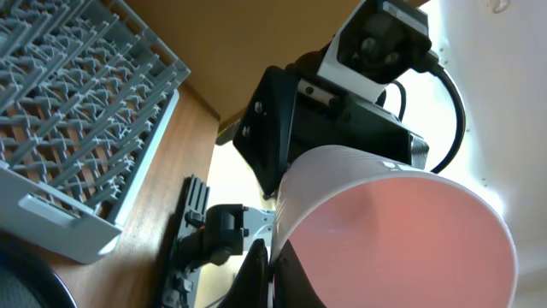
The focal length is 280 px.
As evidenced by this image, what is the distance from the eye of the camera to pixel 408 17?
16.3 centimetres

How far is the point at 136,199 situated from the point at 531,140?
132.24 inches

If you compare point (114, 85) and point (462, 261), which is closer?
point (462, 261)

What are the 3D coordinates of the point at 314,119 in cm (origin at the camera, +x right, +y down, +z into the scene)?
(3.1, -2.7, 21.5)

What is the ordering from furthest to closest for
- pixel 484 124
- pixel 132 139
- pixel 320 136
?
pixel 484 124, pixel 132 139, pixel 320 136

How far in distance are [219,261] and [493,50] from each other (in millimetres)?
2917

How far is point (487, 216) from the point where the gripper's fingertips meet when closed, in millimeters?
77

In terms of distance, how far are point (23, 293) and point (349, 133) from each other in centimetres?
41.0

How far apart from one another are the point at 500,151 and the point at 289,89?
3.494 metres

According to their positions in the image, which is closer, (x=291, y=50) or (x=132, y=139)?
(x=132, y=139)

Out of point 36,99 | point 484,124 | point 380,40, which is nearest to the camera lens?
point 380,40

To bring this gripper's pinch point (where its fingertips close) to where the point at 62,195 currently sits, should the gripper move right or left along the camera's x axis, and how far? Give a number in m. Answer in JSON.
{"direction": "left", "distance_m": 0.242}

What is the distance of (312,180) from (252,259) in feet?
0.119

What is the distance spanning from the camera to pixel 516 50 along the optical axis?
7.416ft

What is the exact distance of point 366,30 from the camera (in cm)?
17.1

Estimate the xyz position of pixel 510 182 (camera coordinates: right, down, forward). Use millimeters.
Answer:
(2489, 293, 2890)

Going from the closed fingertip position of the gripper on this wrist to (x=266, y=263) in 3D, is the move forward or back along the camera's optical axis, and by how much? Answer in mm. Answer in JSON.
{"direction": "back", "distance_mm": 18}

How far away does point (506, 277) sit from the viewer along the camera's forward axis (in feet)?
0.332

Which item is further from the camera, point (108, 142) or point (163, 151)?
point (163, 151)

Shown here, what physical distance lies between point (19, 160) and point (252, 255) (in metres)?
0.417

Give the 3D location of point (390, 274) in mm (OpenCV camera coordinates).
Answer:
(56, 58, 133)

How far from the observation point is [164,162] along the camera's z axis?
2.048 feet

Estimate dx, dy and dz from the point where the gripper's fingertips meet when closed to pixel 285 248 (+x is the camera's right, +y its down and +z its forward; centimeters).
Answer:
(0.4, -0.6, -1.3)

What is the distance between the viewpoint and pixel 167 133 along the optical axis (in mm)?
678

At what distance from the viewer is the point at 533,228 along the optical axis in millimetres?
2887

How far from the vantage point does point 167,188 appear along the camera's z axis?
0.594 m

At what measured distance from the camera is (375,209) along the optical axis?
13.6 cm
